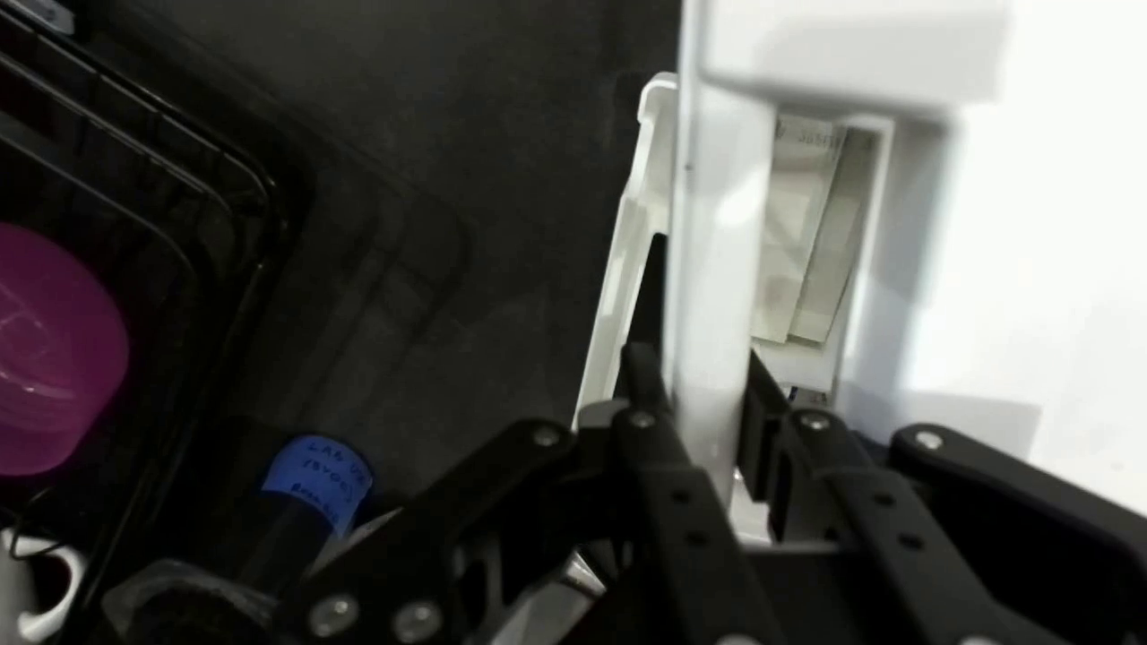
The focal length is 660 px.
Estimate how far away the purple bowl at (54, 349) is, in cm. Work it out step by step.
True size ≈ 9.4 cm
Edges: (64, 250), (64, 461)
Size in the image = 461 - 250 = 211 px
Depth = focal length · true size / size in the image = 660 · 9.4 / 211 = 29.4 cm
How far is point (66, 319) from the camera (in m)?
0.277
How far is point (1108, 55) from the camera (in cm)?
10.5
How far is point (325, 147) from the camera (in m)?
0.313
